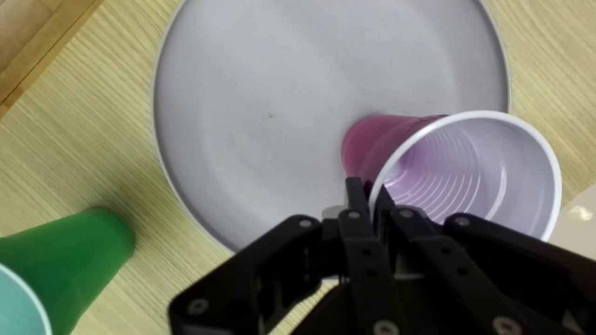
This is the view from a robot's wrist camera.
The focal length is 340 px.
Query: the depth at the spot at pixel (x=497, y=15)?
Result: 24.9 cm.
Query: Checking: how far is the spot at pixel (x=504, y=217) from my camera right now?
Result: 17.4 cm.
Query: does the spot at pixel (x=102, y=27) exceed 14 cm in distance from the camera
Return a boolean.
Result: True
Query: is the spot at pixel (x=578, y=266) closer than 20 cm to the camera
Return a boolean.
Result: True
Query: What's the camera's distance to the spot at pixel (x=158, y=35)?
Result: 26.1 cm.
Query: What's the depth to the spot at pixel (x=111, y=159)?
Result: 28.3 cm.
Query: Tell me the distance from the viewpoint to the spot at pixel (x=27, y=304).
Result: 24.2 cm.
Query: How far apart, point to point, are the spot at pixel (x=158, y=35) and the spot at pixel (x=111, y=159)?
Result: 10.9 cm.
